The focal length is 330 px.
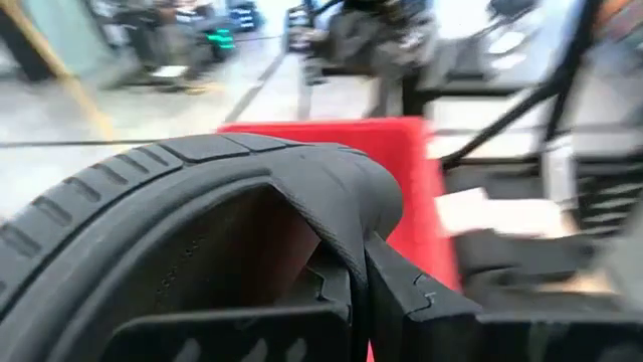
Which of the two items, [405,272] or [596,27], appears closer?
[405,272]

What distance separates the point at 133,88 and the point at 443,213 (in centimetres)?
449.1

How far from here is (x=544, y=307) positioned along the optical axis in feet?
1.579

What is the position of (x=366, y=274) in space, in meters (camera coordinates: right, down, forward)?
(0.011, 0.023, 0.084)

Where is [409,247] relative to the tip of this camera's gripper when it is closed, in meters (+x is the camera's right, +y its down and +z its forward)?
(0.150, 0.100, 0.499)

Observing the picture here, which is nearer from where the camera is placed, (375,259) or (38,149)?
(375,259)

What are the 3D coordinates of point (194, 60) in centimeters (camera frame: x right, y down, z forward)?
(-152.9, -145.5, 380.9)

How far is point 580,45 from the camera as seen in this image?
23.07 inches

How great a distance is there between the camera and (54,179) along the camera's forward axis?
2.695 metres

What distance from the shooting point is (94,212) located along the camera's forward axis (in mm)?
72

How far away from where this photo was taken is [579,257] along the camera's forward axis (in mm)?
551

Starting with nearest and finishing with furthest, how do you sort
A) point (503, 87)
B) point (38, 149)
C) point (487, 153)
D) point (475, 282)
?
point (475, 282), point (487, 153), point (503, 87), point (38, 149)

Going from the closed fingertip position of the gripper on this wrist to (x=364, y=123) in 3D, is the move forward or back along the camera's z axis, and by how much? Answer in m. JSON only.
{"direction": "forward", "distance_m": 0.546}

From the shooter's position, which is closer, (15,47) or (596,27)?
(596,27)

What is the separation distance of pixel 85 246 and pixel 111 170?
22 mm

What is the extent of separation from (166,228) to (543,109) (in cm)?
85.4

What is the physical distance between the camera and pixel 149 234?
74 millimetres

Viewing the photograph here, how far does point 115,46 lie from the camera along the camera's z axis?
13.617 ft

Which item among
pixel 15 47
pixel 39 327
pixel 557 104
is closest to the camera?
pixel 39 327

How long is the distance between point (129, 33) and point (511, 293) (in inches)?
167.59

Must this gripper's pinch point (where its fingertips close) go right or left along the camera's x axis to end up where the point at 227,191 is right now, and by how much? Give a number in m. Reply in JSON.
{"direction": "left", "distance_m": 0.036}

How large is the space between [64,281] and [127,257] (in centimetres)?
1.1

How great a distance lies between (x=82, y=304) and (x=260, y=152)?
0.058m

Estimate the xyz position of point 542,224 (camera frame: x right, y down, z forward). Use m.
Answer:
(0.426, 0.079, 0.630)

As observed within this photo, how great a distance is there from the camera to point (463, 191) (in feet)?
2.399

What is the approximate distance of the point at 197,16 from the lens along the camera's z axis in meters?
3.690

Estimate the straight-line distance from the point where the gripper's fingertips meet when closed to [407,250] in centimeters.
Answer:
52.7
